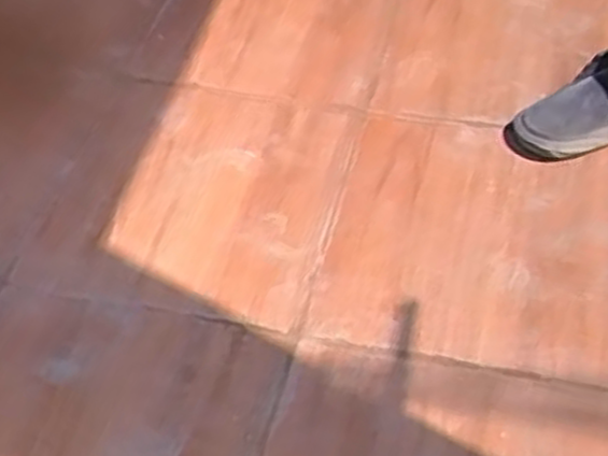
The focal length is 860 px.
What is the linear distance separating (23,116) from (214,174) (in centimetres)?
37.1

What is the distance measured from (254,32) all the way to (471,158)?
46.4cm

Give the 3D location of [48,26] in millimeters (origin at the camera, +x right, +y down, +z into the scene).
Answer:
(-452, -358, 1543)

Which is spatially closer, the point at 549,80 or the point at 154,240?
the point at 154,240

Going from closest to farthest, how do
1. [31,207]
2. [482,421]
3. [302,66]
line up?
1. [482,421]
2. [31,207]
3. [302,66]

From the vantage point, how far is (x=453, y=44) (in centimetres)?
132.1

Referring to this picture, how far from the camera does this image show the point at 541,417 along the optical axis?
0.951m

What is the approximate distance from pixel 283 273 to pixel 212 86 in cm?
39.4

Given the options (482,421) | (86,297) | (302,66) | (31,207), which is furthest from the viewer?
(302,66)

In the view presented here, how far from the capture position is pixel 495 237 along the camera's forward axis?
43.61 inches

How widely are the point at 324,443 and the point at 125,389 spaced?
9.81 inches

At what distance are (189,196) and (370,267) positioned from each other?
0.276 m

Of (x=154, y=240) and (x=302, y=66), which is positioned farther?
(x=302, y=66)

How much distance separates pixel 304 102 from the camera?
4.402 feet

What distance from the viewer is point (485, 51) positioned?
4.359 feet

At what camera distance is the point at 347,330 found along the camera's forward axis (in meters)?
1.054

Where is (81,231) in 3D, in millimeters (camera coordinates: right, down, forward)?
(-306, 5, 1193)

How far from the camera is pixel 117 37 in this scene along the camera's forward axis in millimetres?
1480

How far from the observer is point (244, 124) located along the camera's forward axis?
1297mm

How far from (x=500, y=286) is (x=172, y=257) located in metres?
0.426

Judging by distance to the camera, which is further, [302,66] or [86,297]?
[302,66]

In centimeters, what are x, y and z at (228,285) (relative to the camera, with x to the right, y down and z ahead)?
(-9.7, 7.4, 111.0)

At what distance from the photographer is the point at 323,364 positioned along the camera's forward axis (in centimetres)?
102.5
